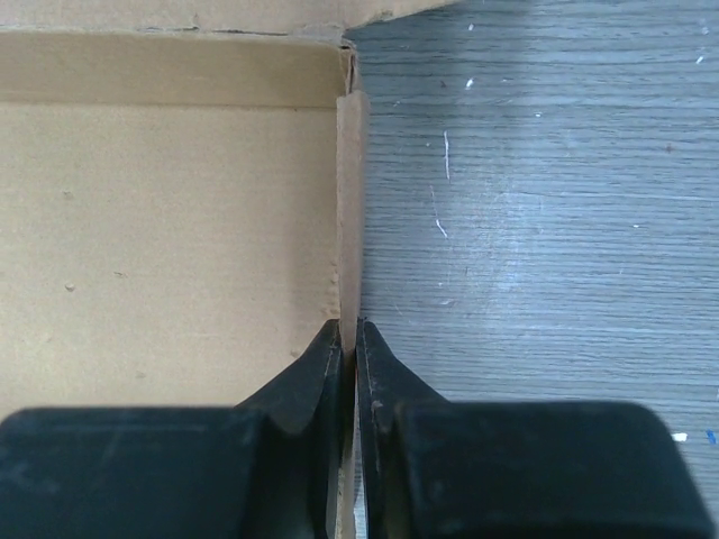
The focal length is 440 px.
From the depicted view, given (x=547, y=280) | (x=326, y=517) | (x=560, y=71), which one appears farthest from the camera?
(x=547, y=280)

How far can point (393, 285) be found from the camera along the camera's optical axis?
174mm

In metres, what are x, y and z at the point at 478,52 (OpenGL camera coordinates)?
(0.042, 0.076, -0.149)

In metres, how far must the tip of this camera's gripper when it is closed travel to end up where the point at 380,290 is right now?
0.031

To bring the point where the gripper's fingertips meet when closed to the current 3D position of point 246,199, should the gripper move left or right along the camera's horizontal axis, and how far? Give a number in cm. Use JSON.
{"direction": "left", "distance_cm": 3.8}

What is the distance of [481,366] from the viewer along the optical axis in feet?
0.600

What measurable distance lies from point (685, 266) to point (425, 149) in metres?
0.110

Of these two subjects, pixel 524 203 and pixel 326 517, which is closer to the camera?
pixel 326 517

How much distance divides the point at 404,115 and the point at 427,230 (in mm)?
43

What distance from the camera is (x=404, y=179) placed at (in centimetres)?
16.2

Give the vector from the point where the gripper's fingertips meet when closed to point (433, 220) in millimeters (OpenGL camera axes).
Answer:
(32, 38, -17)

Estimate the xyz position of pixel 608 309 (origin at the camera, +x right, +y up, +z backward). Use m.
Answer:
(0.101, -0.014, -0.173)

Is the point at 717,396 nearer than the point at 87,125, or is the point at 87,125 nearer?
the point at 87,125

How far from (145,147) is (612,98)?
0.167m

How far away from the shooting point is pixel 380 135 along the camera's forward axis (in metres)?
0.158

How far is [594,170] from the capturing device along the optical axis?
0.520ft

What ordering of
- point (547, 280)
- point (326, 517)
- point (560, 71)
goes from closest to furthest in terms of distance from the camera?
point (326, 517)
point (560, 71)
point (547, 280)

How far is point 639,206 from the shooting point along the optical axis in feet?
0.530

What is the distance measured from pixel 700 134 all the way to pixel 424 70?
0.100m

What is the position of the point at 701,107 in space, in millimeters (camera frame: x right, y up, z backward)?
(120, 58, -151)

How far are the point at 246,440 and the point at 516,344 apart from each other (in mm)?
161

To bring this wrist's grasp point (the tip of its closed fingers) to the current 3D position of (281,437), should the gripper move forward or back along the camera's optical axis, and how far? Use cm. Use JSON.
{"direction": "back", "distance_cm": 10.5}

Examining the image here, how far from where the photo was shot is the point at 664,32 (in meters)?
0.145

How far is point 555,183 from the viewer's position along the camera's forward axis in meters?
0.160

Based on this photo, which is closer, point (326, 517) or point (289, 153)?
point (326, 517)

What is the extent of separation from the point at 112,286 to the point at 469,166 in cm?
15.0

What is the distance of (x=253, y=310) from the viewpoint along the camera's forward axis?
180 millimetres
